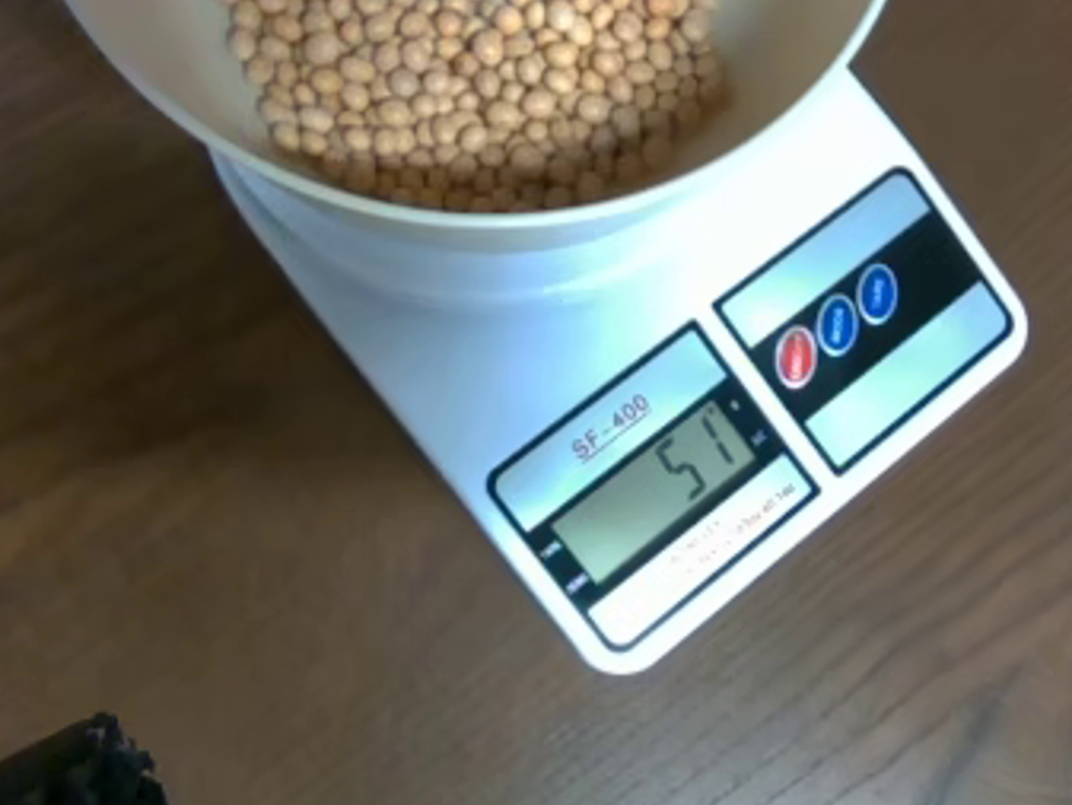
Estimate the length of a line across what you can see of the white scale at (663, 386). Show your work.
True size ≈ 14.9 cm
Edge pixels: (411, 431), (856, 87)
Size in the image = √((856 - 411)² + (431 - 87)²) = 562 px
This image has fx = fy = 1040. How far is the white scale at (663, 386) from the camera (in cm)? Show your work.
Distance from the camera = focal length · true size / size in the image = 1040 · 14.9 / 562 = 27.6 cm
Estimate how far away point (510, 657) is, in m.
0.26
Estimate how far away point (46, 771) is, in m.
0.08
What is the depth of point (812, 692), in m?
0.27
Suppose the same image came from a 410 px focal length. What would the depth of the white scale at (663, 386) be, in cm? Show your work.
Distance from the camera = focal length · true size / size in the image = 410 · 14.9 / 562 = 10.9 cm
